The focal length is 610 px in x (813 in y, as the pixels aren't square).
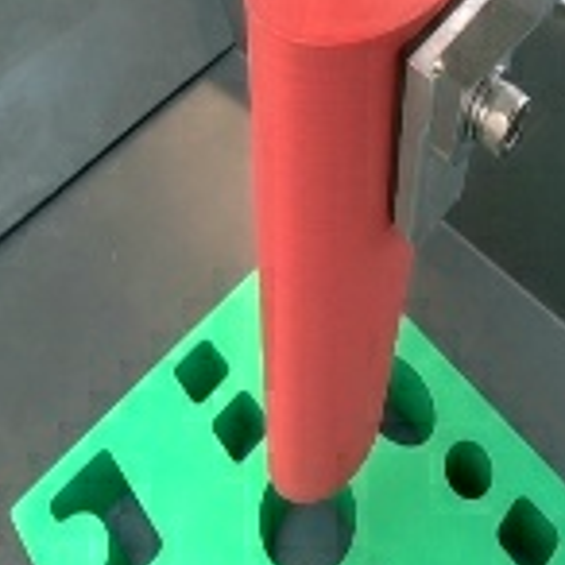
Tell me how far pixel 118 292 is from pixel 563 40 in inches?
13.43

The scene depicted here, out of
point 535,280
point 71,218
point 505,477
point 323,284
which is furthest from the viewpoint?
point 71,218

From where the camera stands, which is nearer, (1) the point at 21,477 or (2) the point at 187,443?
(2) the point at 187,443

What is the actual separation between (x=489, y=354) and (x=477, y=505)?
0.116m

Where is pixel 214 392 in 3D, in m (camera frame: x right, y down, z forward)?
(-0.040, 0.050, 0.369)

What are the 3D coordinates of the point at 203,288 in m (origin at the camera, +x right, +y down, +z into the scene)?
(-0.060, 0.003, 0.467)

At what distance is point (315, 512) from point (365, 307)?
247 mm

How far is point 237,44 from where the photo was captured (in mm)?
596

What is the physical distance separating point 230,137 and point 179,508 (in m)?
0.277

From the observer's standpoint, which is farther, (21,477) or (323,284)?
(21,477)

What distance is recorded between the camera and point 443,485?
12.95 inches

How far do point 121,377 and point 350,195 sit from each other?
0.343m

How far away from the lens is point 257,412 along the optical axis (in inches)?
14.70

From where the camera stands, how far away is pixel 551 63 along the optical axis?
37.0 centimetres

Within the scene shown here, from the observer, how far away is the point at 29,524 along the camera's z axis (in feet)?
1.126

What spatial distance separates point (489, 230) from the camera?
44.4 cm

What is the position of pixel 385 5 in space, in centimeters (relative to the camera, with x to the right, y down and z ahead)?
(1.9, -3.8, 10.8)

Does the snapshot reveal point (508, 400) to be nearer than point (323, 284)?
No

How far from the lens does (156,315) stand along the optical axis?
0.459m

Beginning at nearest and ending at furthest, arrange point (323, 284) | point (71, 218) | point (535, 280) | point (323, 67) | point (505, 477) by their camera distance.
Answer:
point (323, 67), point (323, 284), point (505, 477), point (535, 280), point (71, 218)

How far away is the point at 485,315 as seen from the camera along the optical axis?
0.431 m

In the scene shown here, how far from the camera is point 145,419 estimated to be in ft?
1.197

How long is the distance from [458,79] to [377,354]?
8.0 cm
